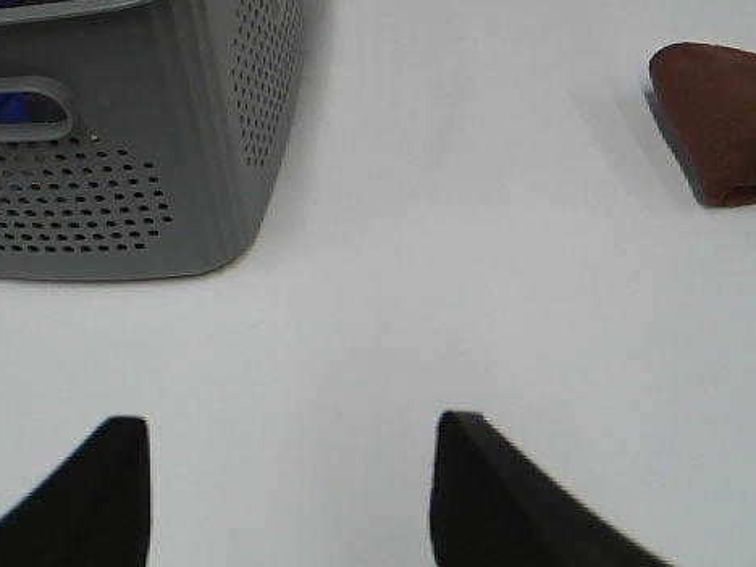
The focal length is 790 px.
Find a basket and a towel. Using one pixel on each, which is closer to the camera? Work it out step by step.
Basket: at (63, 152), depth ~ 38.9 cm
Towel: at (739, 120), depth ~ 44.9 cm
Depths: 38.9 < 44.9
Closer to the camera: basket
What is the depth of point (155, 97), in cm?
36.5
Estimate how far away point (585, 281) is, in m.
0.442
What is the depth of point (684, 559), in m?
0.344
